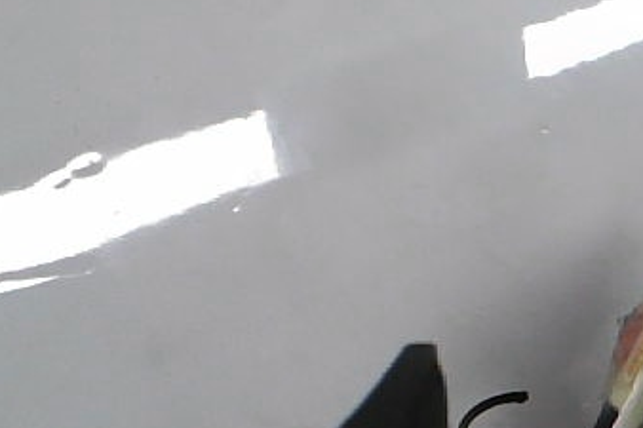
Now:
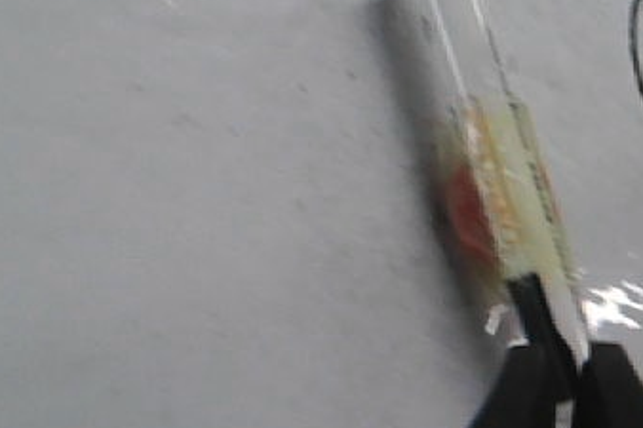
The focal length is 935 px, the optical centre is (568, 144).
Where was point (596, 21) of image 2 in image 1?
out of view
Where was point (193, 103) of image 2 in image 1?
out of view
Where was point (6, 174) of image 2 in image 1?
out of view
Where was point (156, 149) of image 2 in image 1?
out of view
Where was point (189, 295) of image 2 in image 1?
out of view
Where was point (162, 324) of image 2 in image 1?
out of view
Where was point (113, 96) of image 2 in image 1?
out of view
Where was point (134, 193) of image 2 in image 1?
out of view
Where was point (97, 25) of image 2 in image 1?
out of view
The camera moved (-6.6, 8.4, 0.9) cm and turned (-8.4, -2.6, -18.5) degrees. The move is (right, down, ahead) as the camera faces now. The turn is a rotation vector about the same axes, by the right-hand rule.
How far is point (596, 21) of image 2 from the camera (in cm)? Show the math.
Same point in image 1: out of view, so can't triangulate
Estimated depth ~ 26.2 cm
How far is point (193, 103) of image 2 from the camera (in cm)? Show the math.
Same point in image 1: out of view, so can't triangulate
Estimated depth ~ 19.4 cm
